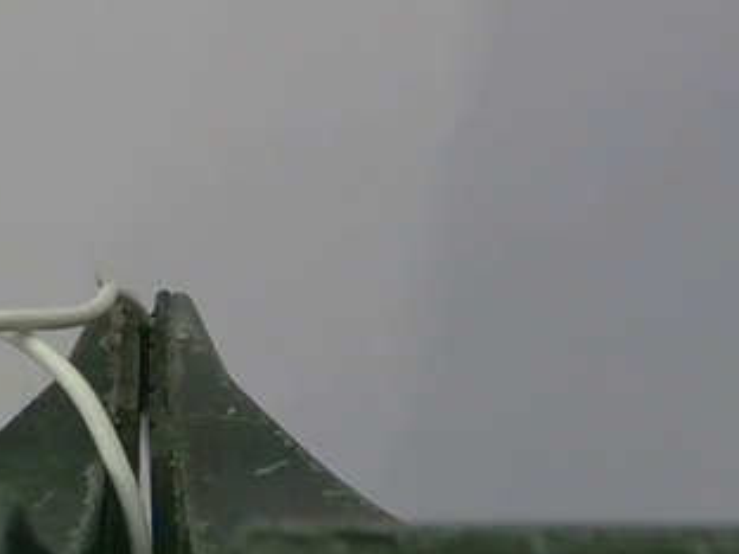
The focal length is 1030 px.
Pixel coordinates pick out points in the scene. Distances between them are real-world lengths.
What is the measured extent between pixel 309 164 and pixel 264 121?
36 millimetres

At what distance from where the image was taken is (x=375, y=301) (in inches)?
24.18

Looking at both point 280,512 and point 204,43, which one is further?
point 204,43

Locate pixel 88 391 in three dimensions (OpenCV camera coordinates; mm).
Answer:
(-28, 11, 99)

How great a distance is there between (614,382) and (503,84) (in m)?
0.196

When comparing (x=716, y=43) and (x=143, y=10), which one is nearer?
(x=143, y=10)

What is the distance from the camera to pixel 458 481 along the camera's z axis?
640 mm

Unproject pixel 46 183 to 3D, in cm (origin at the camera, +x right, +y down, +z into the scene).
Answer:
(-17.4, -5.0, 53.1)

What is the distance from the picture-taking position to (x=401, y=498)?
0.625m

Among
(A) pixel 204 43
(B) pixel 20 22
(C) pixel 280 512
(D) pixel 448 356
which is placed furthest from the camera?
(D) pixel 448 356

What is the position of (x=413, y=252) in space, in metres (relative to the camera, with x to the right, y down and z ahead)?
(0.023, -0.015, 0.623)

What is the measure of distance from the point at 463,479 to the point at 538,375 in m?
0.079

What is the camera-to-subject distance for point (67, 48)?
0.532 metres

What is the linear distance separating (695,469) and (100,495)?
0.675 meters

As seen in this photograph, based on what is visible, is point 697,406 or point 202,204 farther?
point 697,406

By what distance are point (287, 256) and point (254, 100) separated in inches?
3.59

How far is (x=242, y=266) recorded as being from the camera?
58.0cm

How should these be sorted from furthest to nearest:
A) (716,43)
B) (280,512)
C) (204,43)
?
(716,43) > (204,43) > (280,512)

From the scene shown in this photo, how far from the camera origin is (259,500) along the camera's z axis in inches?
3.11

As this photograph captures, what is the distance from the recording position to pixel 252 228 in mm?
581

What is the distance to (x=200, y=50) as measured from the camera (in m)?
0.564

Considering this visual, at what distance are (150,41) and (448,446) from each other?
0.965ft

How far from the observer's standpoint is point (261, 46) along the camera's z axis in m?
0.579
